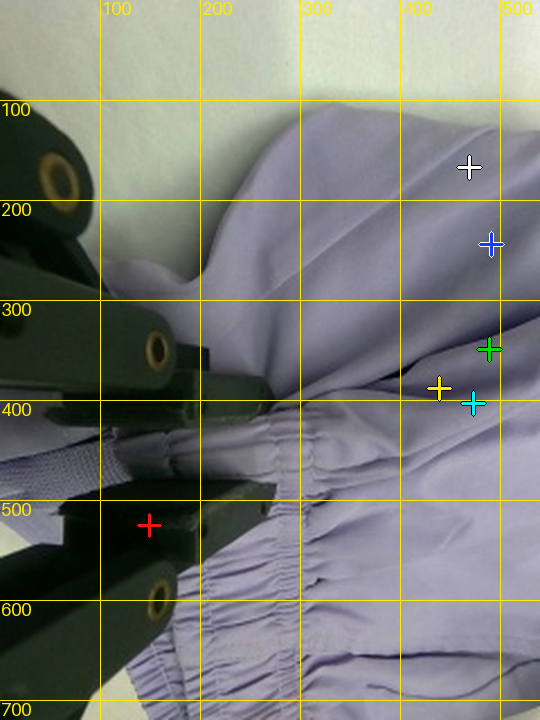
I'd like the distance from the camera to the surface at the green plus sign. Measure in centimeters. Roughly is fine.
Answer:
9
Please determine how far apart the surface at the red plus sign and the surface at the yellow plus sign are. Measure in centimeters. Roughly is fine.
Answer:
6
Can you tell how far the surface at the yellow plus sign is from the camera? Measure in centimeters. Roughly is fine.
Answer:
9
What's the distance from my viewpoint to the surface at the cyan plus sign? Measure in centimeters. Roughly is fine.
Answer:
9
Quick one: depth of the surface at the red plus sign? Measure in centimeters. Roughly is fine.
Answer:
7
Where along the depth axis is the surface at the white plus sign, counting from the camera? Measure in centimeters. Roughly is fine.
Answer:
9
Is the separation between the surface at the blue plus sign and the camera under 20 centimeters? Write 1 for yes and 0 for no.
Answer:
1
